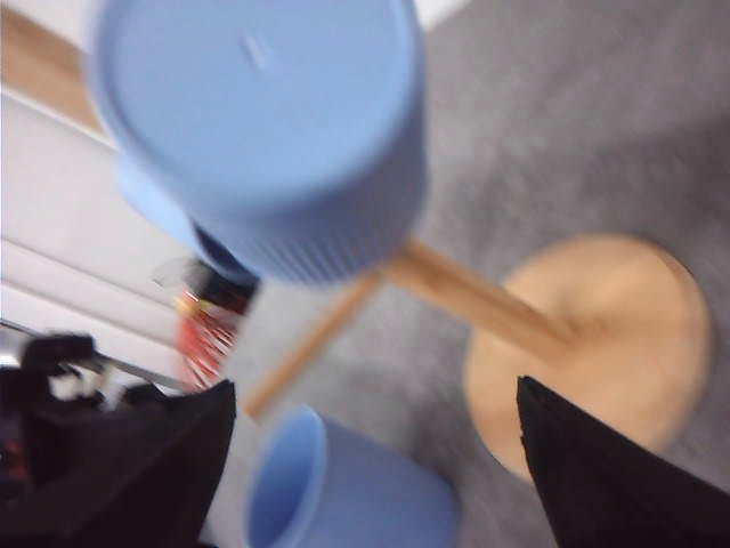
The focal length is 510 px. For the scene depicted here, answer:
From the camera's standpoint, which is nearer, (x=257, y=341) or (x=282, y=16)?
(x=282, y=16)

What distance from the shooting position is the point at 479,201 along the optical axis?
0.46 metres

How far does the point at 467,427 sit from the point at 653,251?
0.16 meters

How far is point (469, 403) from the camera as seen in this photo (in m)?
0.34

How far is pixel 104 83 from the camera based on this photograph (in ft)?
0.41

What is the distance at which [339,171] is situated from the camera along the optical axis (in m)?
0.12

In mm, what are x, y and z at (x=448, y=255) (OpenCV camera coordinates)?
(66, -15, 460)

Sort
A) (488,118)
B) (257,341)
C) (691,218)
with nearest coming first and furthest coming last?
1. (691,218)
2. (488,118)
3. (257,341)

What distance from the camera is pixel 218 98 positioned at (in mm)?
125

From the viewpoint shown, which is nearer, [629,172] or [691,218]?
[691,218]

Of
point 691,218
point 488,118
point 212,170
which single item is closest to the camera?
point 212,170

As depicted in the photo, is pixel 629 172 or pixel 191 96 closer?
pixel 191 96

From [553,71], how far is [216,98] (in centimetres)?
40.7

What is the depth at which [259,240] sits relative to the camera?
0.14 m

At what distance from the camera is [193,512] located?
0.10 metres

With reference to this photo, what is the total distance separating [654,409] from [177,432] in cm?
21.9

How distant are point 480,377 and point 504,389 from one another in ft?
0.08

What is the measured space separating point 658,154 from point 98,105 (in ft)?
1.01

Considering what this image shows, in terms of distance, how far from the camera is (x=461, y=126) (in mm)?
556

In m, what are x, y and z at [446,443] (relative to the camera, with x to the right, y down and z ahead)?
(0.049, 0.117, 0.353)

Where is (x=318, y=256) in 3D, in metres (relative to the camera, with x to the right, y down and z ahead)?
(-0.016, -0.005, 0.148)

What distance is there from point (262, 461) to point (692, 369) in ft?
0.79

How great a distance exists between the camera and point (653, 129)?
329 mm
